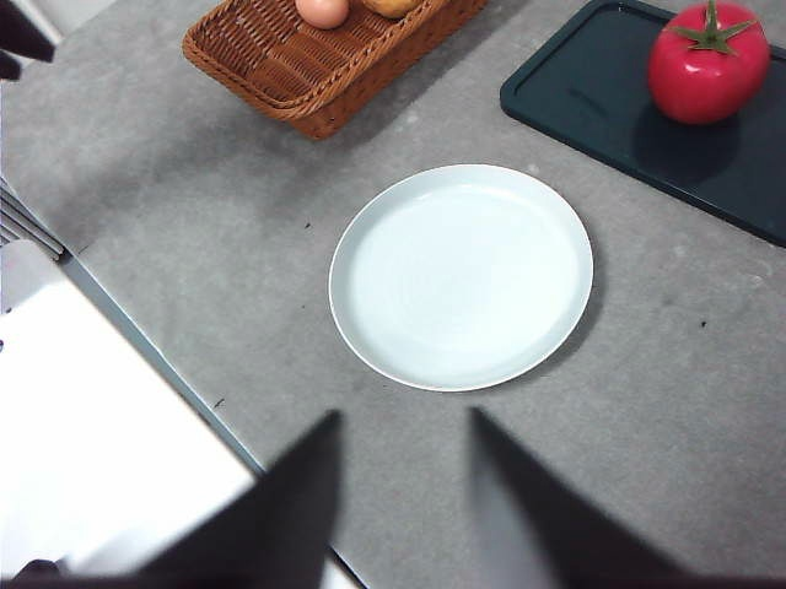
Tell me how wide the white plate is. 183 mm.
